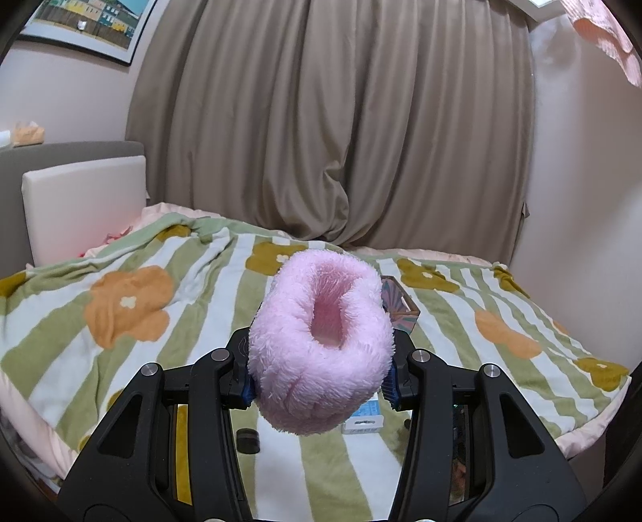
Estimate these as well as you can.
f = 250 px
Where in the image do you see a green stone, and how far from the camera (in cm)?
I can't answer that: there isn't a green stone in the photo.

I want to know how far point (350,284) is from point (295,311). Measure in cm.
About 3.0 centimetres apart.

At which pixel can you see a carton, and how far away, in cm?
(363,420), 33.6 centimetres

